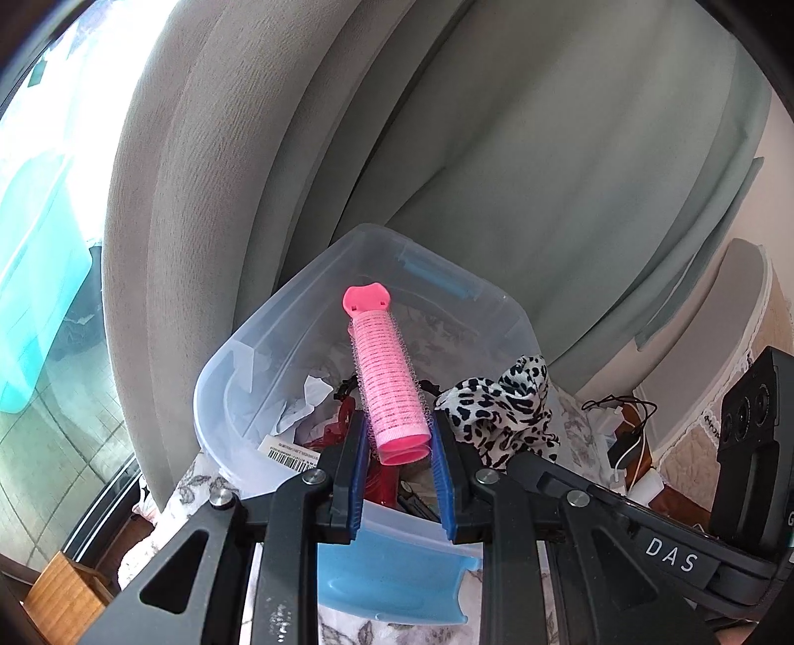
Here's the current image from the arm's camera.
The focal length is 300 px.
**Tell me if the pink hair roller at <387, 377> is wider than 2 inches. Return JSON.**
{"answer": false}

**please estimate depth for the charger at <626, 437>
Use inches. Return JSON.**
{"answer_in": 15.8}

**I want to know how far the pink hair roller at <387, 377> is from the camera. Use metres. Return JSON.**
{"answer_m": 0.129}

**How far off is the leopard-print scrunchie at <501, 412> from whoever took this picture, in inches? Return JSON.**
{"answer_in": 5.5}

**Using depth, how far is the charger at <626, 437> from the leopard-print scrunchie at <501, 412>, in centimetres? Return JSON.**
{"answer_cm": 46.1}

